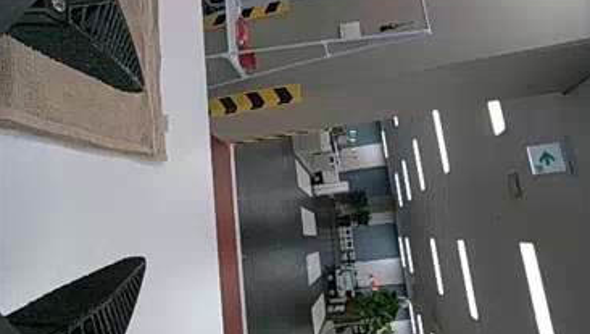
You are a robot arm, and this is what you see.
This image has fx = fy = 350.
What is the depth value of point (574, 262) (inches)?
113.1 inches.
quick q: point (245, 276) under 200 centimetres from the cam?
No.
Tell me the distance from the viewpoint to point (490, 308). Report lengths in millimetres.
4987 millimetres.
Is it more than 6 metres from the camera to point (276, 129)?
No.
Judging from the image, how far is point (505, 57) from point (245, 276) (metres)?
2.636 metres.
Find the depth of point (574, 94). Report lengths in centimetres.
260.8 centimetres.
